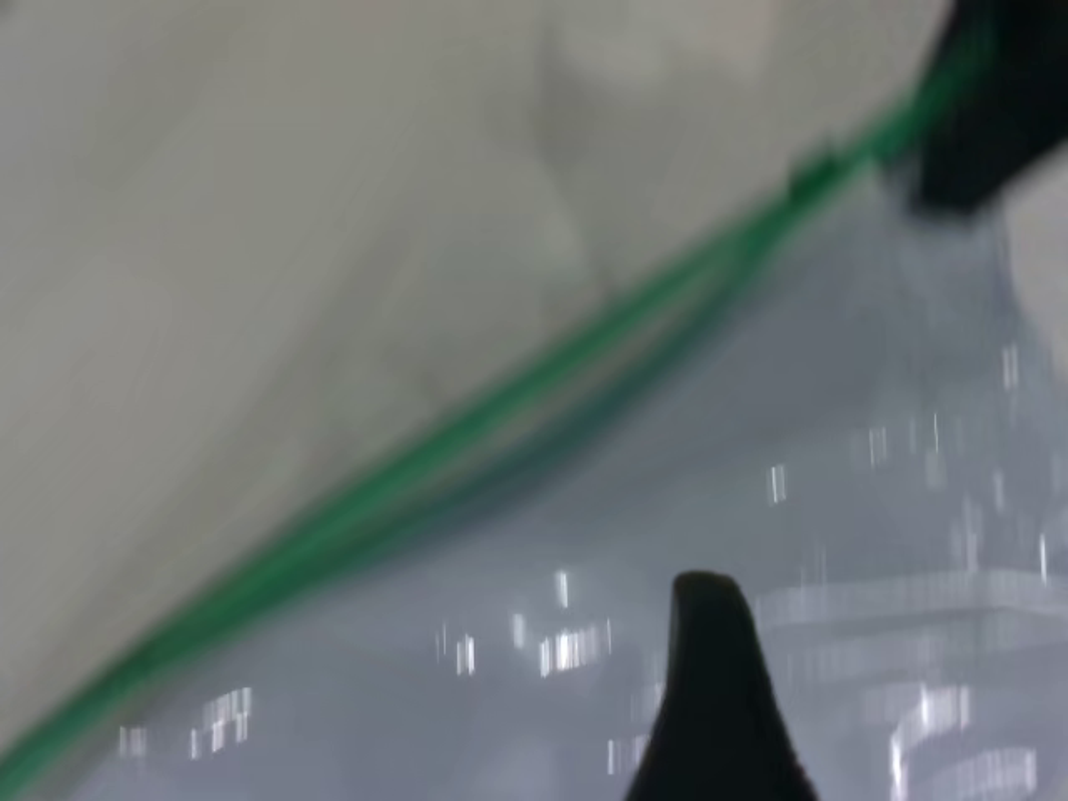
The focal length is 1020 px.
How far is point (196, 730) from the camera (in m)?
0.276
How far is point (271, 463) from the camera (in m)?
0.299
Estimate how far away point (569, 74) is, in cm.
36.8
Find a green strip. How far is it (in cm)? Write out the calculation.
Position in the image: (357, 526)
Edges: (478, 404), (528, 476)
Size in the image = √((528 − 478)² + (476 − 404)²) = 88 px
True size ≈ 2.8 cm
Distance from the camera = focal length × true size ÷ size in the image = 1020 × 2.8 ÷ 88 = 32.5 cm
